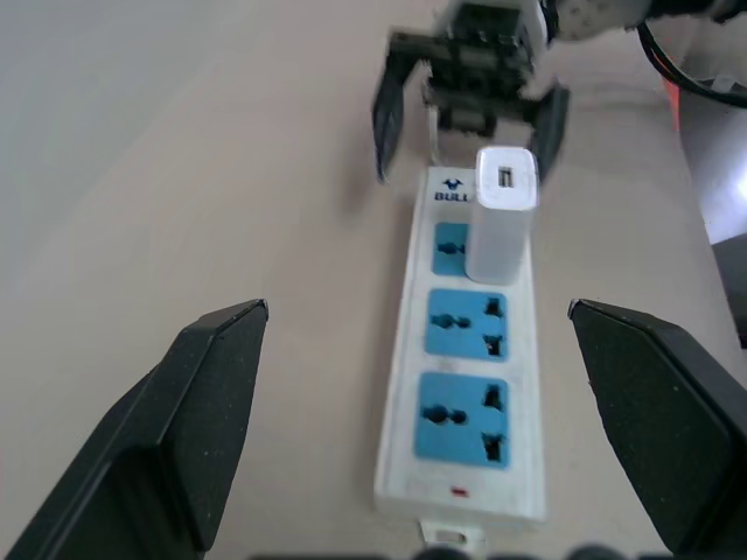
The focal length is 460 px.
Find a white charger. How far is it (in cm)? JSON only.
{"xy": [503, 211], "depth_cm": 17.6}
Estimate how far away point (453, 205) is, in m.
0.24
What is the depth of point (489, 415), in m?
0.17
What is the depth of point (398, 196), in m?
0.29
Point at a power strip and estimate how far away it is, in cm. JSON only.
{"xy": [468, 396], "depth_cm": 17.7}
